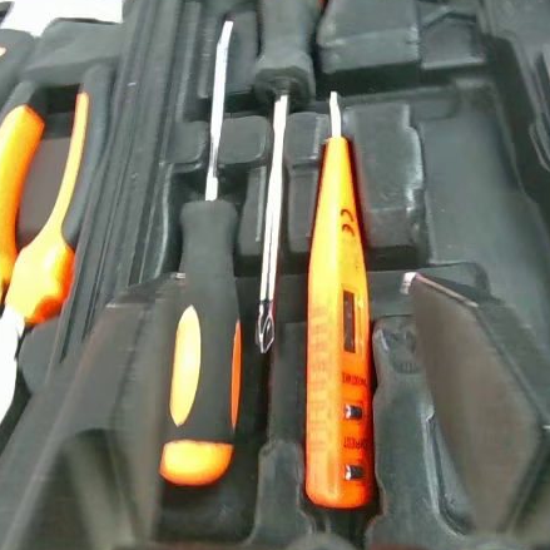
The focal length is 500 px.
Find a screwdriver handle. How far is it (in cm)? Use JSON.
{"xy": [207, 372], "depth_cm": 13.1}
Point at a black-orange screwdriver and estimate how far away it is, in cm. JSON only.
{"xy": [337, 394], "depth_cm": 11.6}
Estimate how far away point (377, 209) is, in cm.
14.1
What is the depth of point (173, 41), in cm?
18.4
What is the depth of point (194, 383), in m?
0.130
